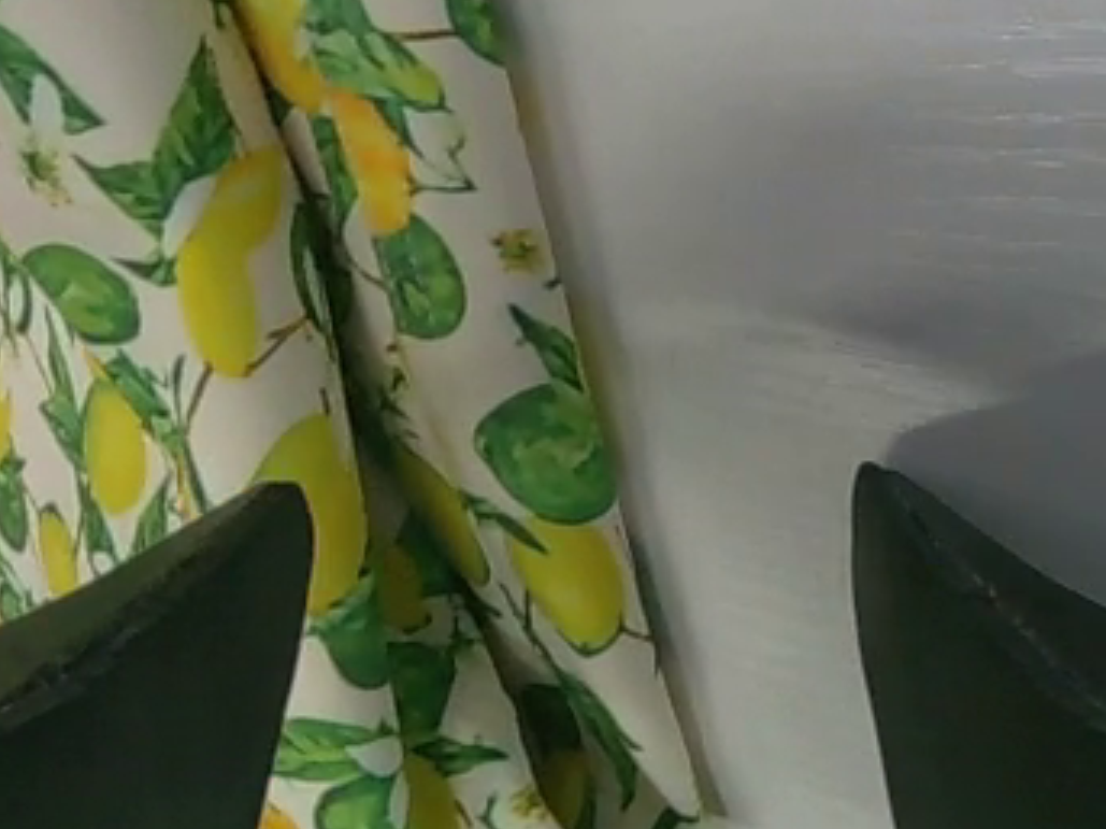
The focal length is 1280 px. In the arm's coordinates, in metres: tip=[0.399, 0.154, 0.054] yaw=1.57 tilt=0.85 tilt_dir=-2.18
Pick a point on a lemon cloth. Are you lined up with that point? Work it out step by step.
Lemon cloth: pixel (153, 169)
Spot straight below the gripper: (710, 431)
Gap right in the picture ~ -0.052 m
Gap up in the picture ~ 0.035 m
Picture right, in the arm's axes = (cos(yaw), sin(yaw)) = (cos(1.57), sin(1.57)) = (0.001, 1.000)
Picture up, in the arm's axes = (-sin(yaw), cos(yaw)) = (-1.000, 0.001)
Move = gap right * picture right + gap up * picture up = -0.052 * (0.001, 1.000) + 0.035 * (-1.000, 0.001) = (-0.035, -0.052) m
Goal = tip + move = (0.399, 0.154) + (-0.035, -0.052) = (0.364, 0.102) m
Distance to move = sqrt((-0.035)**2 + (-0.052)**2) = 0.063 m
Lined up (within 0.02 m)? 0.063 >= 0.02, so no
